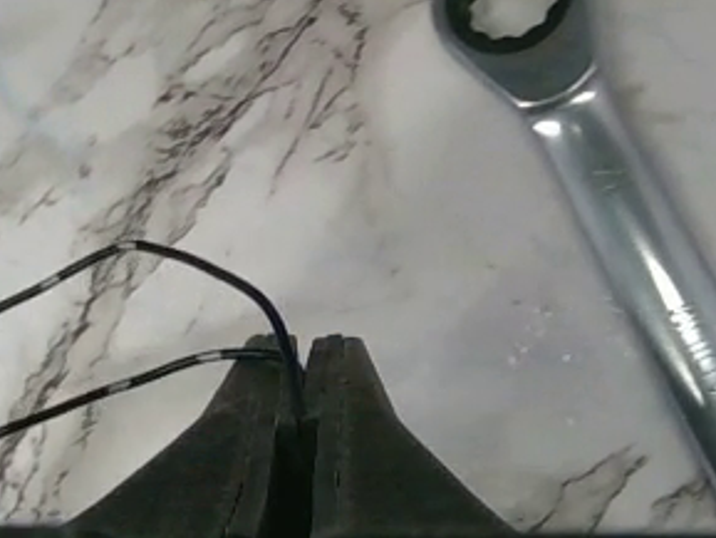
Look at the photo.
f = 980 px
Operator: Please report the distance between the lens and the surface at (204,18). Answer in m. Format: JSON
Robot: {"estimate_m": 0.229}
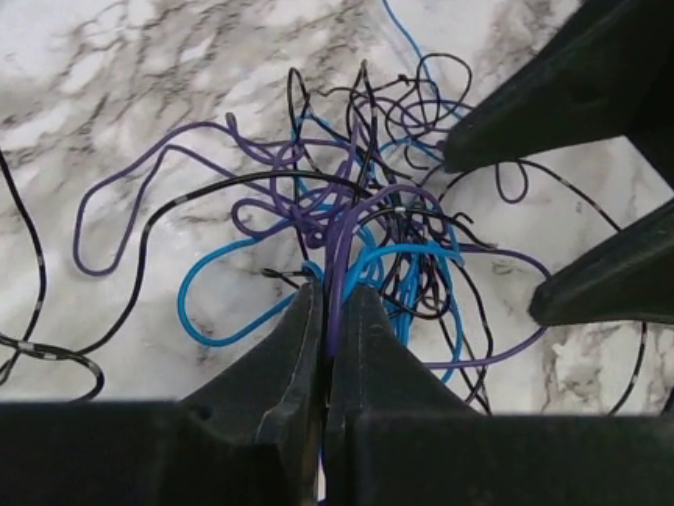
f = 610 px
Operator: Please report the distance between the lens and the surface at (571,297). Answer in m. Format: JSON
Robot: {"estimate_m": 0.156}
